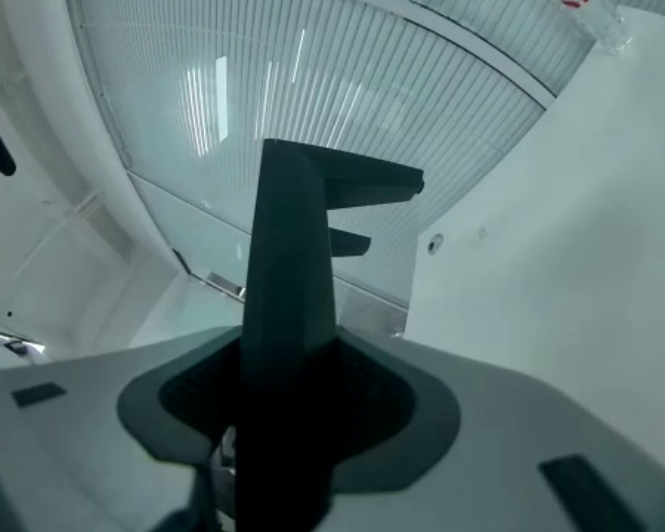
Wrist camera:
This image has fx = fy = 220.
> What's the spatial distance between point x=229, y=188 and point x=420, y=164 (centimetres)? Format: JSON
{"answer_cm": 70.7}
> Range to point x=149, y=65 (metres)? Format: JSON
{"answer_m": 0.380}
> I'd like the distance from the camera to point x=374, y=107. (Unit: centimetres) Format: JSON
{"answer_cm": 44.1}
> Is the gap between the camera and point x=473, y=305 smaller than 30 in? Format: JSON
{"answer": true}
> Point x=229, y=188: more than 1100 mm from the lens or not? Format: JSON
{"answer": false}
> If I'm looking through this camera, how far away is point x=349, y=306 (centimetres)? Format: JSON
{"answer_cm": 146.7}
